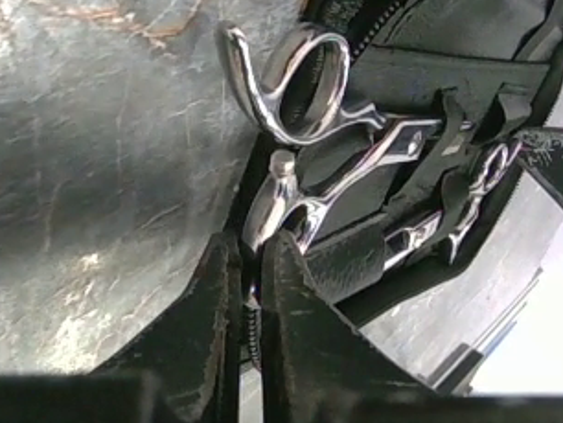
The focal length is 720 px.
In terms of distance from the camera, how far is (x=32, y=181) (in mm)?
108

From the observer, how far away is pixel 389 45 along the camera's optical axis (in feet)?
0.569

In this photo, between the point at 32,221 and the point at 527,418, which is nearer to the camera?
the point at 527,418

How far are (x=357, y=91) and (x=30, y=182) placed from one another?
0.288 feet

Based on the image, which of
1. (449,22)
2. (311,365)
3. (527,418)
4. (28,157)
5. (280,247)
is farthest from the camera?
(449,22)

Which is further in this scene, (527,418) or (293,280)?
(293,280)

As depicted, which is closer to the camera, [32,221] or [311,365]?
[311,365]

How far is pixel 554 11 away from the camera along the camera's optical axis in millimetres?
266

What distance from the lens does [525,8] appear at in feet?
0.777

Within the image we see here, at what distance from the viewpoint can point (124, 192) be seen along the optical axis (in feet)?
0.419

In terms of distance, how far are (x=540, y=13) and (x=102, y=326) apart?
193 millimetres

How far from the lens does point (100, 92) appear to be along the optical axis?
110 mm

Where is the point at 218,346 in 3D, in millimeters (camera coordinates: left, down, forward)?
(8, 17, 91)

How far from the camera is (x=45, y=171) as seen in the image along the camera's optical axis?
4.31 inches

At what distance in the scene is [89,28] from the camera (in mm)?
101

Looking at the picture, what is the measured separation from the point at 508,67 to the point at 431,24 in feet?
0.292

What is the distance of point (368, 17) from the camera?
145 mm

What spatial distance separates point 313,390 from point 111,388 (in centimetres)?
4.2

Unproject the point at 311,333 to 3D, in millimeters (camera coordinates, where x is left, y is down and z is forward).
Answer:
(-4, 15, 93)

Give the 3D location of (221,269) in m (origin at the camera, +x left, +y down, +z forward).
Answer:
(0.010, 0.009, 0.120)

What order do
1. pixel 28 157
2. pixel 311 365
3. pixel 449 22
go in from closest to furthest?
pixel 311 365
pixel 28 157
pixel 449 22

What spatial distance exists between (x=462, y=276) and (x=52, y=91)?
37.1cm

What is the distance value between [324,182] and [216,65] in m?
0.053
